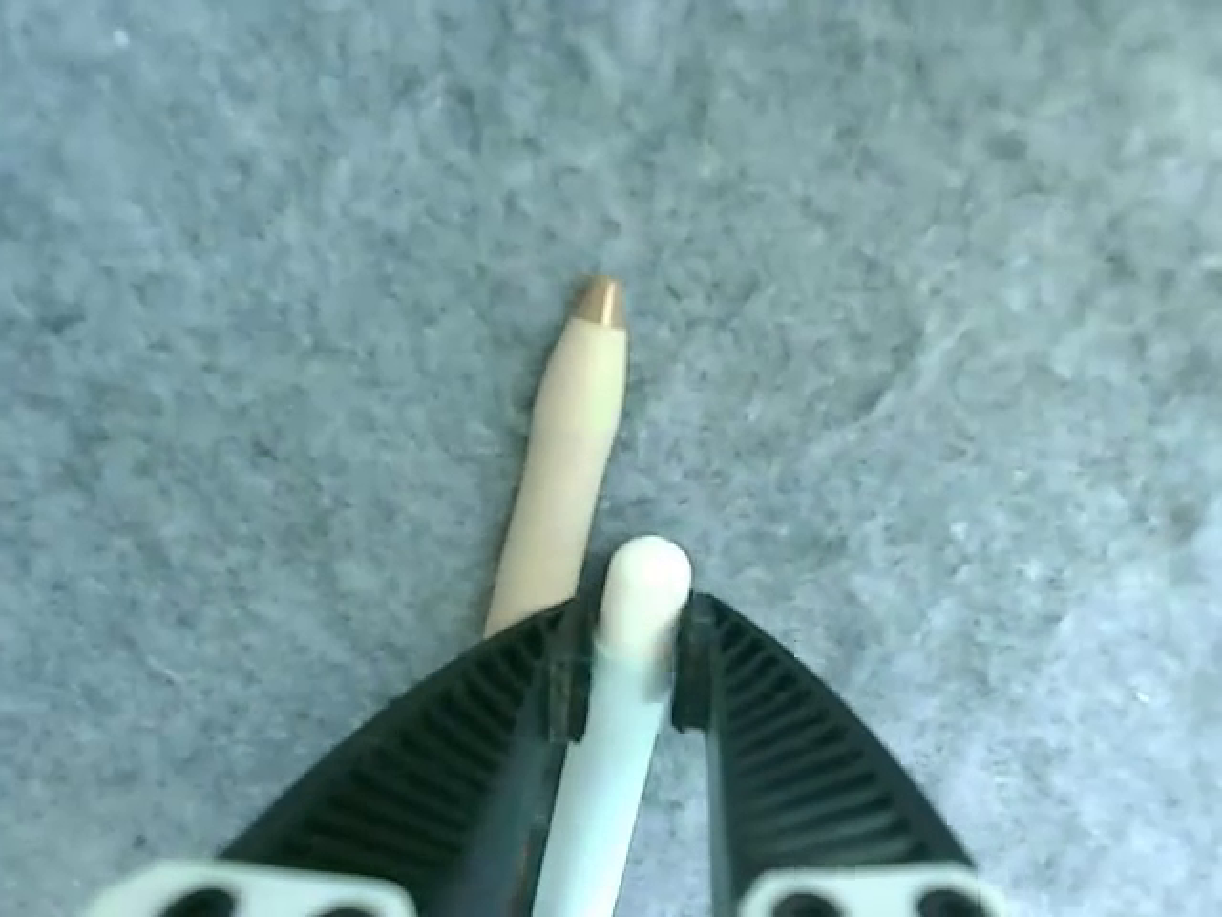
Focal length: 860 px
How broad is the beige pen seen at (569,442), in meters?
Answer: 0.010 meters.
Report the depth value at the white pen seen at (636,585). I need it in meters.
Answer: 0.115 meters.
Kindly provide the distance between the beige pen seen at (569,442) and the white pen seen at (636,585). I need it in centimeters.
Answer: 2.2 centimeters.
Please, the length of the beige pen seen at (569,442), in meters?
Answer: 0.045 meters.
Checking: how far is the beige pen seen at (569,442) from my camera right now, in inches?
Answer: 4.3 inches.
